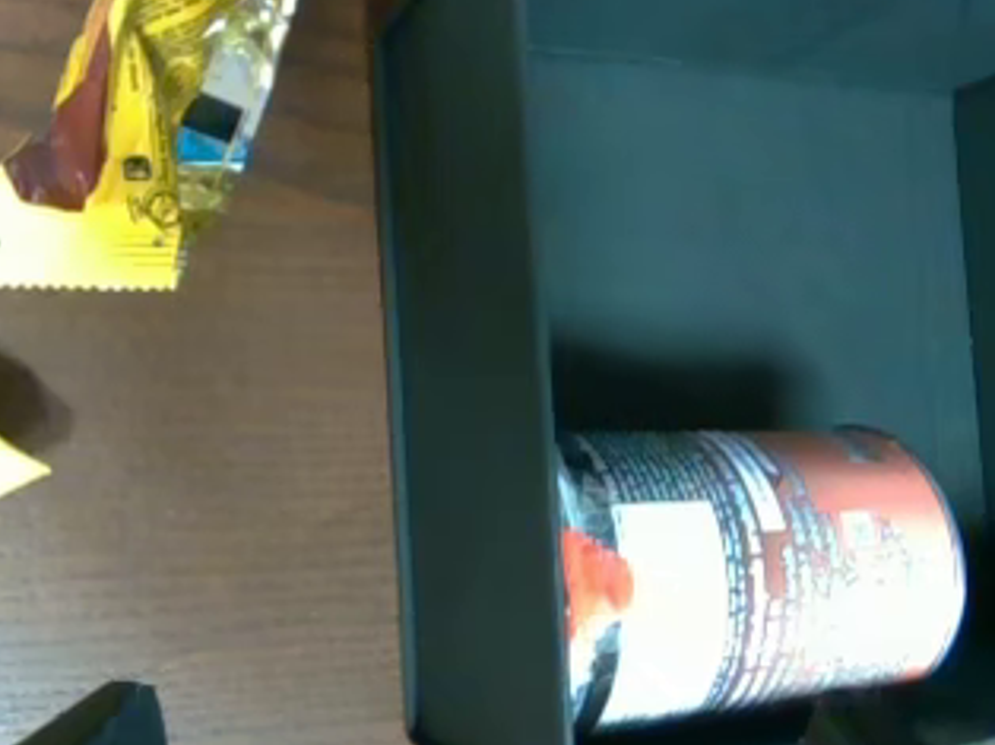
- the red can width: 6 centimetres
